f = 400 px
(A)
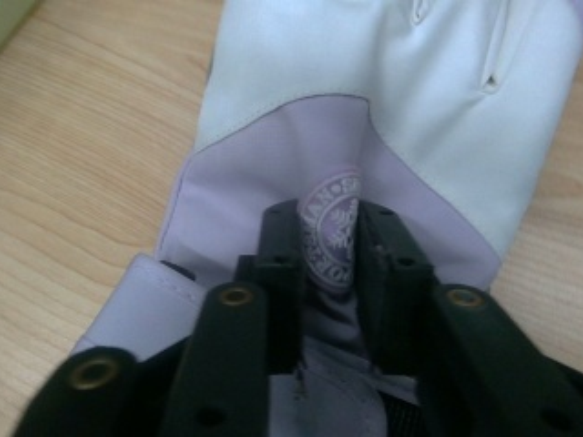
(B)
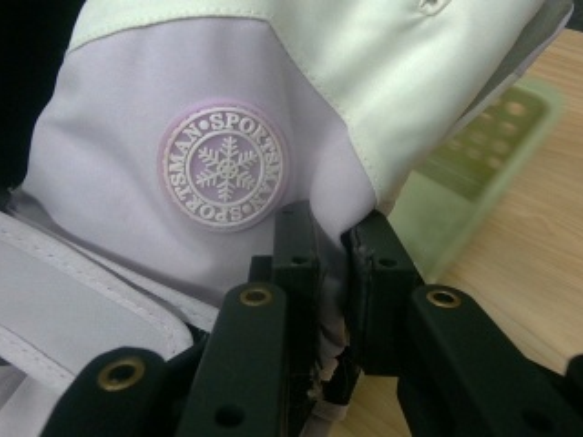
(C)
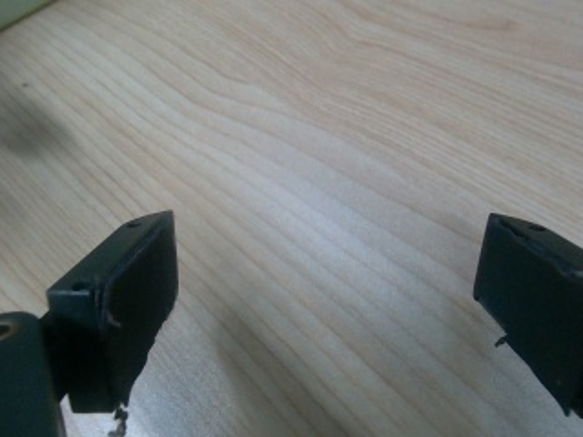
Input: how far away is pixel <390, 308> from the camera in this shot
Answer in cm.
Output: About 11.3 cm
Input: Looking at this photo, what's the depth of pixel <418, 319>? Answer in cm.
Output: About 11.0 cm
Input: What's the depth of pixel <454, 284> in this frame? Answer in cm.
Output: About 11.4 cm
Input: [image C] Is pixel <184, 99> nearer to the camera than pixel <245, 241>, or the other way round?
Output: Pixel <245, 241>
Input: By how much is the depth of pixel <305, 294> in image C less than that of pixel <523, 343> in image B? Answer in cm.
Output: 10.8 cm
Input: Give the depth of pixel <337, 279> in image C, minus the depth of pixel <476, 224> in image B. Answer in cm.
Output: -8.8 cm
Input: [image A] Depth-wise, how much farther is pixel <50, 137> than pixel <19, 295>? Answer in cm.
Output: About 2.7 cm
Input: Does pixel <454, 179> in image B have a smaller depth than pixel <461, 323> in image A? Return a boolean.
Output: False
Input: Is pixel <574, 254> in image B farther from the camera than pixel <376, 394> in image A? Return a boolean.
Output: True
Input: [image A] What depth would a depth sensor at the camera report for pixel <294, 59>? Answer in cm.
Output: About 9.4 cm
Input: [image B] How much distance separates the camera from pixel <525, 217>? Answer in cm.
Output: About 26.3 cm
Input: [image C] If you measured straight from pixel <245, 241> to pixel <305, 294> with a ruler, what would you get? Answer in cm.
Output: About 2.7 cm
